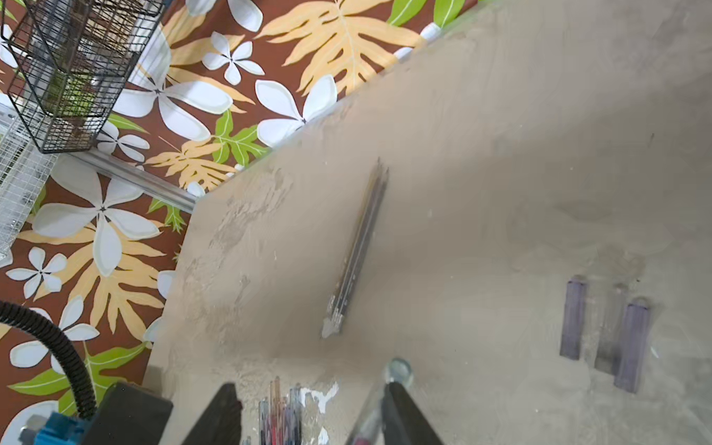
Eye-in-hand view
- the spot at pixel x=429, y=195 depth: 37.8 cm
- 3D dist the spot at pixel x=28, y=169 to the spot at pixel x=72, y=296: 27.8 cm
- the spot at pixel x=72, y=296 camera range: 69.7 cm
